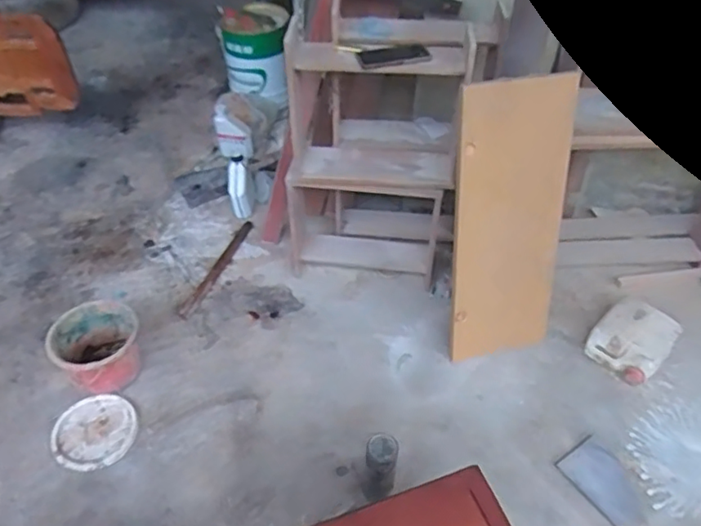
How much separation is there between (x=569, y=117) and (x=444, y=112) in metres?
0.438

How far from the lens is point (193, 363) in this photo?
5.169 ft

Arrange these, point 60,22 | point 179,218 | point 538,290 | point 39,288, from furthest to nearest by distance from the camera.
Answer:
point 60,22, point 179,218, point 39,288, point 538,290

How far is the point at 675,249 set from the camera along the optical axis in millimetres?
1797

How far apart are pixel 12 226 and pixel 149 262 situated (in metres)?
0.478

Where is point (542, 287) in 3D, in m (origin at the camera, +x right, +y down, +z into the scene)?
(0.486, 0.061, 1.507)

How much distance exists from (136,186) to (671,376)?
1731mm

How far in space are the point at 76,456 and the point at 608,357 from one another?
1.338m

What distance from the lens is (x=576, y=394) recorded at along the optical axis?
1527mm

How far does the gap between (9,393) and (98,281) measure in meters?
0.392

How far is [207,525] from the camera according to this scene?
4.252 ft

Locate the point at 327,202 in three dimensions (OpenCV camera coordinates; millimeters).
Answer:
(-72, -188, 1833)

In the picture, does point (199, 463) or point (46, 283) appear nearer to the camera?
point (199, 463)

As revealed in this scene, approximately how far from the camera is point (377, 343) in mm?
1628

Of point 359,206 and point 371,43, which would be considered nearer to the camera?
point 371,43

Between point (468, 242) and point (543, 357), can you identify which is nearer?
point (468, 242)

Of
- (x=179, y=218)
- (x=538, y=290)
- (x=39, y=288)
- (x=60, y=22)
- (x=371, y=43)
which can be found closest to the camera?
(x=371, y=43)

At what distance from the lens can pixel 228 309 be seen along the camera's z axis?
5.592 ft

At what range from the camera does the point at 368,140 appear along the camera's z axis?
161.8cm

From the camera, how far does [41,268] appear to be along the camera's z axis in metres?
1.799

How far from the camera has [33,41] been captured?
178.8 cm

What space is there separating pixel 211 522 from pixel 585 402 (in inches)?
37.49

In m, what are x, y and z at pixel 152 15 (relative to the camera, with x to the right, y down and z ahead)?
(-0.877, -1.094, 2.626)
